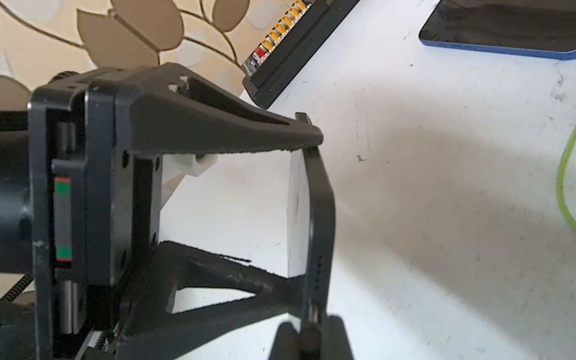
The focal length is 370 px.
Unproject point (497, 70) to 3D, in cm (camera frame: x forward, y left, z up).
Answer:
(27.3, -16.1, 7.9)

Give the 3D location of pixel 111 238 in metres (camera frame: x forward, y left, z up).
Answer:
(0.148, 0.067, -0.020)

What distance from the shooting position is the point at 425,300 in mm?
235

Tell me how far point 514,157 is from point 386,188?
0.306ft

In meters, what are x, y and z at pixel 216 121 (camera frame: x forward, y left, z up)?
(0.146, 0.027, 0.022)

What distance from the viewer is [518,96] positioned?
25.1cm

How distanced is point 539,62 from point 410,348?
20.0 centimetres

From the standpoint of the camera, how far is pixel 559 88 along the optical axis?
0.23 metres

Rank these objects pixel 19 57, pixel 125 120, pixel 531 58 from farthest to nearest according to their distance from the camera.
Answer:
pixel 19 57, pixel 531 58, pixel 125 120

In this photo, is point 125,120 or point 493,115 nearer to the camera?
point 125,120

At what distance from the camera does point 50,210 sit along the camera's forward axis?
5.61 inches

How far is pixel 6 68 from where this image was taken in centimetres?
53.2

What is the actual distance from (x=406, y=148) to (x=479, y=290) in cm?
12.0

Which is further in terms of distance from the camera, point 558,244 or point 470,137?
point 470,137

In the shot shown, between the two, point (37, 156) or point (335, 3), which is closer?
point (37, 156)

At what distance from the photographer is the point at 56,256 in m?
0.15

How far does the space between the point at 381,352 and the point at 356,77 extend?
0.856 ft

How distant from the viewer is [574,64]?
232 mm

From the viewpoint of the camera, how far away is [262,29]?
694 mm

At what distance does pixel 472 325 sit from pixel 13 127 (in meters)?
0.24

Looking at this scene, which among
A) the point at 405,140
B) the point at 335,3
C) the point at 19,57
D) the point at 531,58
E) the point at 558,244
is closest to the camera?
the point at 558,244

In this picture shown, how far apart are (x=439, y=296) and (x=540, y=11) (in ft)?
0.69

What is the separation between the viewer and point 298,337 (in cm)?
9.2
